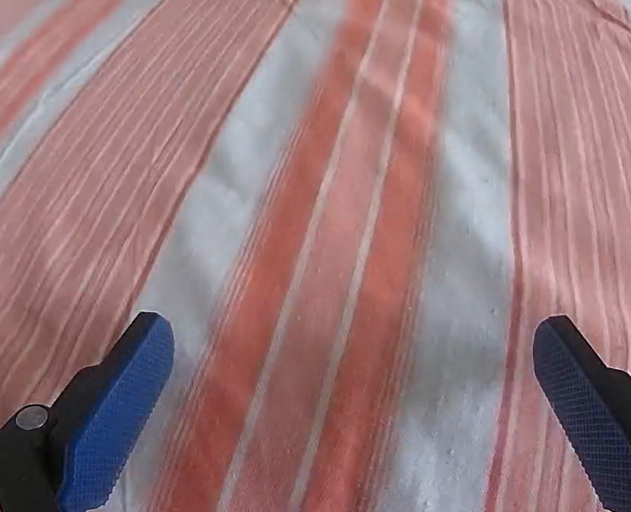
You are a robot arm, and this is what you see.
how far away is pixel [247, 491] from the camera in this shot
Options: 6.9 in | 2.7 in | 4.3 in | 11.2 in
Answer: 4.3 in
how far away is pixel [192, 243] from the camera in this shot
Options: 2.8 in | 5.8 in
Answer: 5.8 in
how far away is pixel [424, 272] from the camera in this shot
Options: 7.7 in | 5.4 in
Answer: 5.4 in
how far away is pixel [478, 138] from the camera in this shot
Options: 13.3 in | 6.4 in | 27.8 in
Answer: 6.4 in
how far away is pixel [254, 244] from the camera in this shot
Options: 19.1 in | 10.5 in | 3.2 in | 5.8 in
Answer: 5.8 in
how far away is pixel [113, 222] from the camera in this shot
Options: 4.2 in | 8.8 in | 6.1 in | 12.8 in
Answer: 6.1 in
